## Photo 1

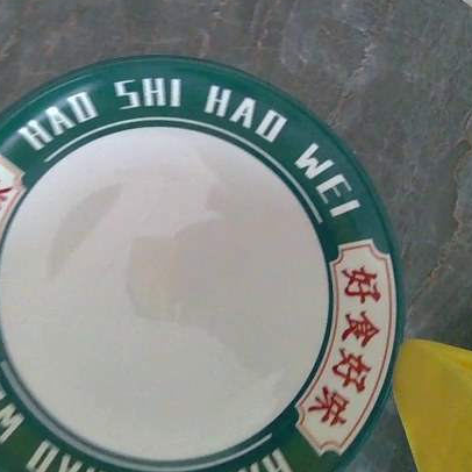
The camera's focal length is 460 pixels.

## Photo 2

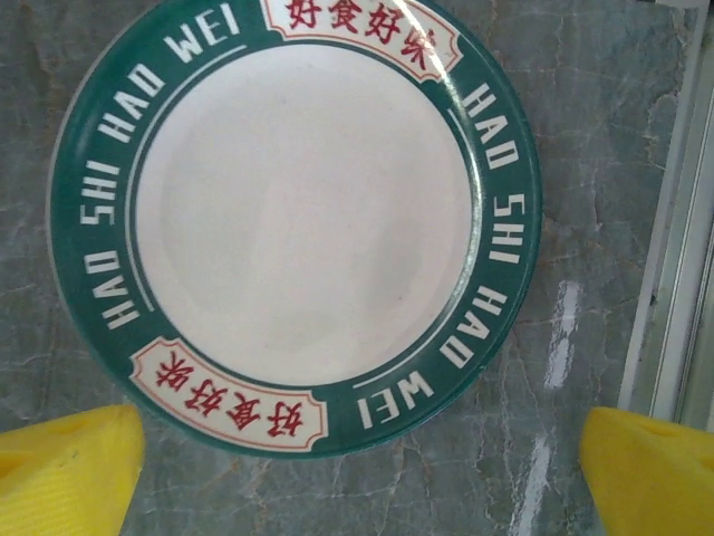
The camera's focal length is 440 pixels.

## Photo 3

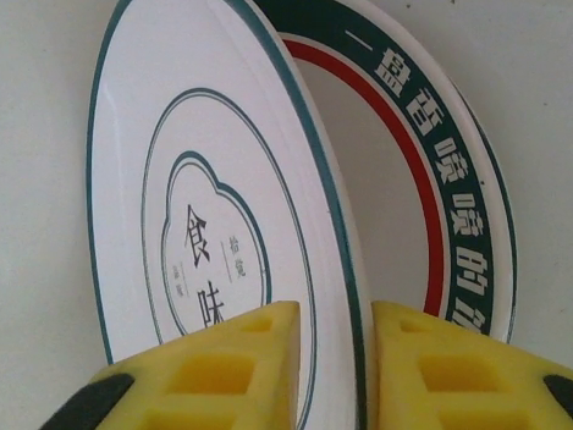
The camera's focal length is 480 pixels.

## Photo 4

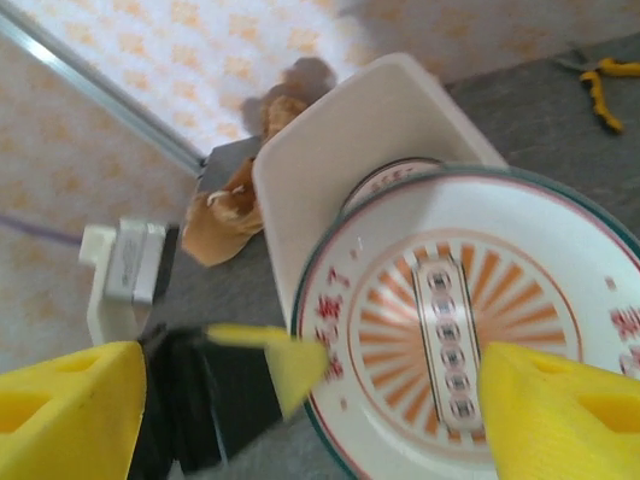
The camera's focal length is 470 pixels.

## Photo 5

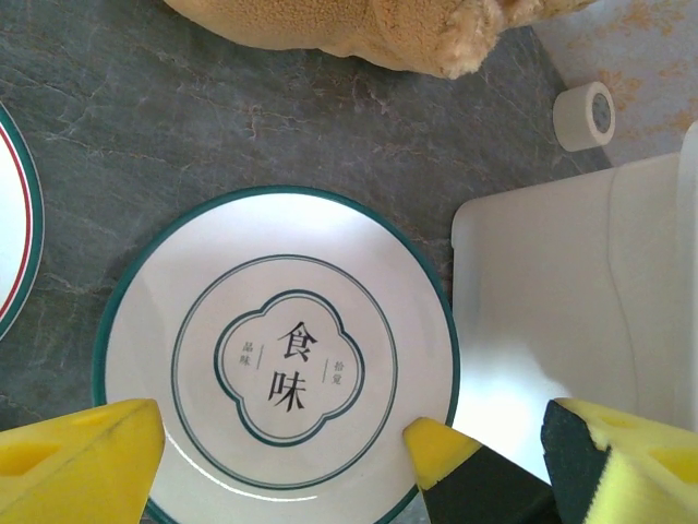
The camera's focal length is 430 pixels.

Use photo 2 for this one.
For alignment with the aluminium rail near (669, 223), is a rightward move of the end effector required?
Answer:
yes
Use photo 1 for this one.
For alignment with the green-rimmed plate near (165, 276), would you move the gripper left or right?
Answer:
left
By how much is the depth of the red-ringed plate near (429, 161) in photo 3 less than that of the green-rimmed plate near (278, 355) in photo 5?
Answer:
0.081 m
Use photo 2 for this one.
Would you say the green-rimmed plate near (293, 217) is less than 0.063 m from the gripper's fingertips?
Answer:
no
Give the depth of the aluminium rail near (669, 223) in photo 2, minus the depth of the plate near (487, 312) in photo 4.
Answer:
-0.065 m
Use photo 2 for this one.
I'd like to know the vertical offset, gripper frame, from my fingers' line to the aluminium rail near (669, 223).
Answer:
0.013 m up
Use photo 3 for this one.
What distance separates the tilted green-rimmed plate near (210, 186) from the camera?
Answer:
0.134 m
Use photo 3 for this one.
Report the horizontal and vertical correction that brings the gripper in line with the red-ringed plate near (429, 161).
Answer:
0.027 m to the right / 0.007 m up
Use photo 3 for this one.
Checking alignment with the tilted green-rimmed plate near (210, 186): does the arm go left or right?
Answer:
left
